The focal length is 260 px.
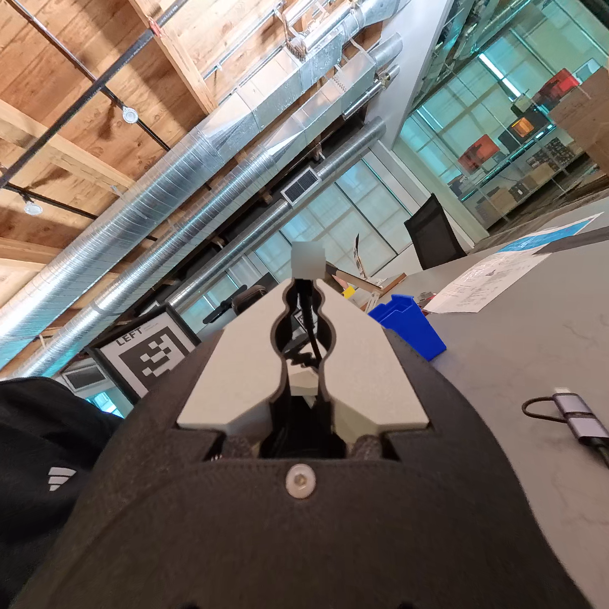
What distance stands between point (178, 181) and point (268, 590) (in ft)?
10.551

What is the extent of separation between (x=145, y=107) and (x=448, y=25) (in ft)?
13.091

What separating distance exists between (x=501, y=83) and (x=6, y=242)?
297.75 inches

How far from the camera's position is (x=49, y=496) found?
25.3 cm

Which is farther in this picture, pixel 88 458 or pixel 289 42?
pixel 289 42

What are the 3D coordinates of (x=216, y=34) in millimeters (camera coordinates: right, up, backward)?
(-822, 2525, -2386)

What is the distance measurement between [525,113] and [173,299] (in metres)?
6.974

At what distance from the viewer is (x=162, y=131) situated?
9.106 feet

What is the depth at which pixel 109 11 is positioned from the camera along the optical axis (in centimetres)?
181.6

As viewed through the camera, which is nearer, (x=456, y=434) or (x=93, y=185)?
(x=456, y=434)

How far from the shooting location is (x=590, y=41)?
375.3 centimetres

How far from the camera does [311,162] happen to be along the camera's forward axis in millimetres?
4973

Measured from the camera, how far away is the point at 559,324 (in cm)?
28.2

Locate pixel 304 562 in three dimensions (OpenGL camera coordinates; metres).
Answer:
(0.000, -0.040, -0.040)

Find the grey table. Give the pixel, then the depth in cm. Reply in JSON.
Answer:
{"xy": [527, 346], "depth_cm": 28.9}

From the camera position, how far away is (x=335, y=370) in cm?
7.8

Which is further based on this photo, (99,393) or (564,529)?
(99,393)

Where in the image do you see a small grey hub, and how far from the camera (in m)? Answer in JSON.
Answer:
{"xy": [573, 418], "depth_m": 0.174}

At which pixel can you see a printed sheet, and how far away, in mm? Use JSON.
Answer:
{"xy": [494, 283], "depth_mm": 518}

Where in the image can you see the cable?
(308, 316)

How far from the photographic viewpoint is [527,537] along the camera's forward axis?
1.80 inches
